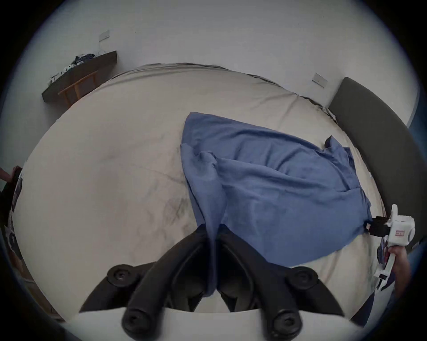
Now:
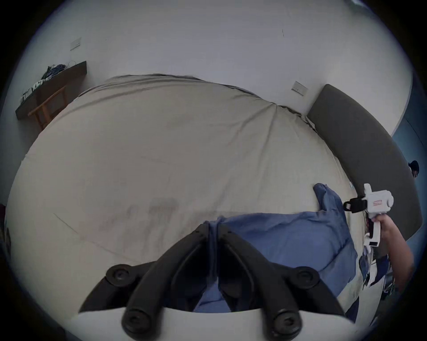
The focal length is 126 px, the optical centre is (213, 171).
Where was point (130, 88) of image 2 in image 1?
[162, 71]
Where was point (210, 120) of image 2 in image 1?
[236, 94]
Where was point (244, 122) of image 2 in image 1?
[265, 99]
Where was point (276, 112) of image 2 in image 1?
[297, 99]
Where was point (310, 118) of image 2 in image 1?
[331, 110]
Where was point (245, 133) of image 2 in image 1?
[267, 106]
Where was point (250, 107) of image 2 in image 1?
[271, 91]
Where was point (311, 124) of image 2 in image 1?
[332, 115]
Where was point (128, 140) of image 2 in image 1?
[165, 99]
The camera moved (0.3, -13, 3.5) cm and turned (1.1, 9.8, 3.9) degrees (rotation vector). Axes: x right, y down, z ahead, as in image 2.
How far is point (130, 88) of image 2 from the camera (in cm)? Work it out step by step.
Same point in image 1: (162, 71)
Lens distortion: too large to triangulate
Depth by eye ≈ 51.5 cm
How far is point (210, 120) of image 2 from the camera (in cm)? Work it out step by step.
Same point in image 1: (236, 94)
Lens distortion: too large to triangulate
Depth by eye ≈ 44.1 cm
